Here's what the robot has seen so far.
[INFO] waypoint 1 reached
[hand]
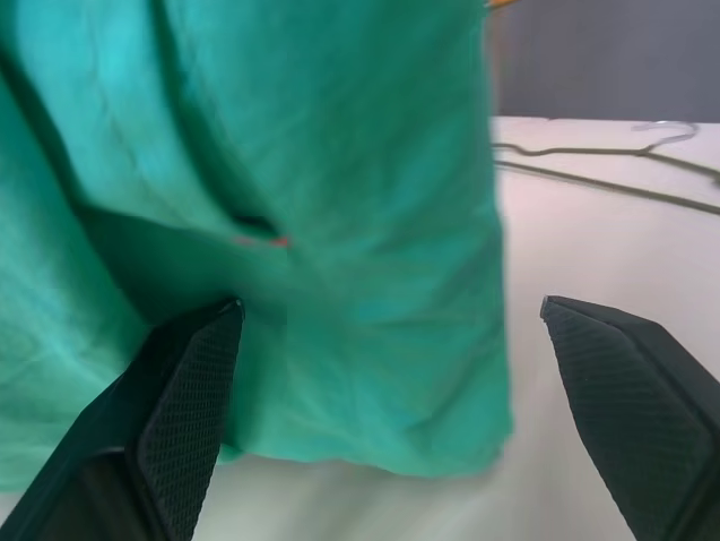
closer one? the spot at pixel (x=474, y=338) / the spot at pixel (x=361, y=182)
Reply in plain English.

The spot at pixel (x=361, y=182), I think.

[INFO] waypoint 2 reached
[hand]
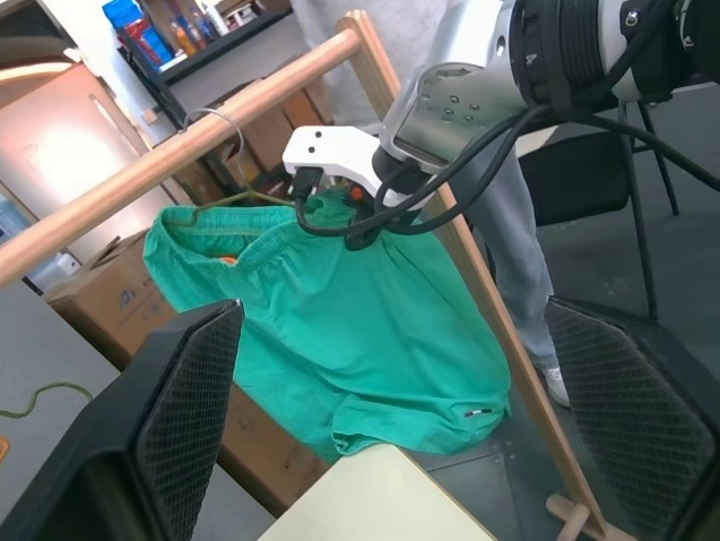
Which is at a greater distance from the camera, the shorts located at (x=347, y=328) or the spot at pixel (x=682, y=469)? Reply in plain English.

The farther one is the shorts located at (x=347, y=328).

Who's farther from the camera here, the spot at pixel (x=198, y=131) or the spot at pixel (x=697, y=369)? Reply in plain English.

That would be the spot at pixel (x=198, y=131).

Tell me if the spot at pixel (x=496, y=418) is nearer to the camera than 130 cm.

Yes.

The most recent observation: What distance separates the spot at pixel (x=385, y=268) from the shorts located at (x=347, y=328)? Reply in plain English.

~8.6 cm

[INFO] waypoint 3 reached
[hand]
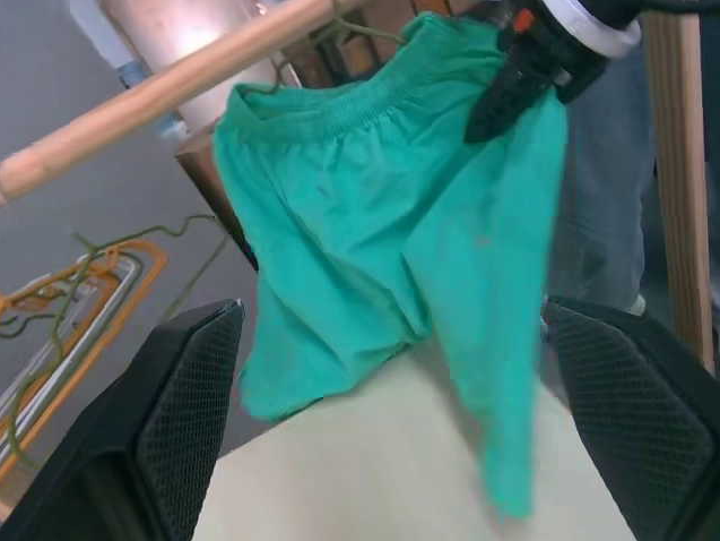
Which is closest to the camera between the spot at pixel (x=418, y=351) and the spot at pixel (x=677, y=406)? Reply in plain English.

I'd say the spot at pixel (x=677, y=406).

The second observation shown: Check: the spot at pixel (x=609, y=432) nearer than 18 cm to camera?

Yes.

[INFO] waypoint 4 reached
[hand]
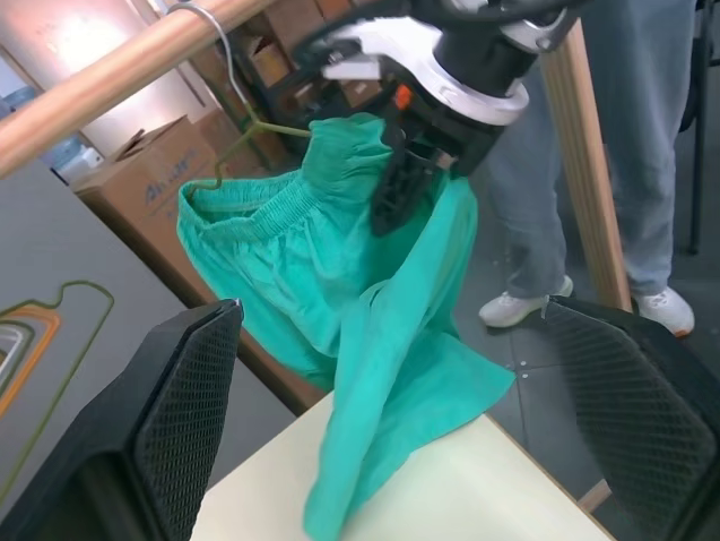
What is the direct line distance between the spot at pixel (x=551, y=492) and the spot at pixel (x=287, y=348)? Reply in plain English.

I get 22.4 cm.

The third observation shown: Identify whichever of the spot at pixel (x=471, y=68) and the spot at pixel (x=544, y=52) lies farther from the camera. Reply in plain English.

It's the spot at pixel (x=471, y=68).

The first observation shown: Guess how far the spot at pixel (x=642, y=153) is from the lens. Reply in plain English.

41.2 cm, roughly.

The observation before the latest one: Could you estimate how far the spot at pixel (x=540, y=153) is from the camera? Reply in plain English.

Approximately 26.9 cm.

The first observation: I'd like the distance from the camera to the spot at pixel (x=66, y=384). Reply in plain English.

Roughly 8.5 cm from the viewpoint.

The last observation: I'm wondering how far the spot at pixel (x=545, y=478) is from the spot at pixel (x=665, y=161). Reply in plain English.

They're about 77.7 cm apart.

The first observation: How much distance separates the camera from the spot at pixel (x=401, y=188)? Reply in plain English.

Roughly 7.1 cm.

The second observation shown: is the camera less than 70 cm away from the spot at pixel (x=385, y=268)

Yes.

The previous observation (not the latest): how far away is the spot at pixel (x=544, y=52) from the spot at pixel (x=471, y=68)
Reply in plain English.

That's roughly 7.1 cm.

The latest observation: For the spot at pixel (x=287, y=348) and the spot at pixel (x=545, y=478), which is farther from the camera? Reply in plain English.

The spot at pixel (x=287, y=348) is the more distant one.

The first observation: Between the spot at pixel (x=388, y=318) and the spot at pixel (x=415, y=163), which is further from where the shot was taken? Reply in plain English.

That would be the spot at pixel (x=388, y=318).

